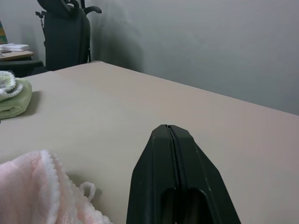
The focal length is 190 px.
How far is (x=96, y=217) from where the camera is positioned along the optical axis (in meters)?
0.16

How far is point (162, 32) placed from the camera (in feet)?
2.76

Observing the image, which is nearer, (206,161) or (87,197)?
(206,161)

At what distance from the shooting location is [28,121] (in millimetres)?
368

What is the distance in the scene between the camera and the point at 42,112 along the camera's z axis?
0.40 m

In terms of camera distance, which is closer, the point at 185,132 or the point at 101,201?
the point at 185,132

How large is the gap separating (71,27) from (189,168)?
3.142 ft

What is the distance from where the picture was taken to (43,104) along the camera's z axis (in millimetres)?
431

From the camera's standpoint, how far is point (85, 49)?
83.0cm

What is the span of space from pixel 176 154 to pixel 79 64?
86.6cm

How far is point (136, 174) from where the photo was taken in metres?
0.07

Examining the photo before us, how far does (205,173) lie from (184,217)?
1.6 cm

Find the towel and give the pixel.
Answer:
(32, 187)

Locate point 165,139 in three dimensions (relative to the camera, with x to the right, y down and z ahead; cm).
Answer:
(0.7, 1.1, 7.5)

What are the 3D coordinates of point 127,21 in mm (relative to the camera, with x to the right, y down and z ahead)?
(-97, -453, 920)

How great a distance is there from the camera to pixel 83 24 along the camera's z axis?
807mm

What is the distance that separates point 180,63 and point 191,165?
834 mm

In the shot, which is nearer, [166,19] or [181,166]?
[181,166]
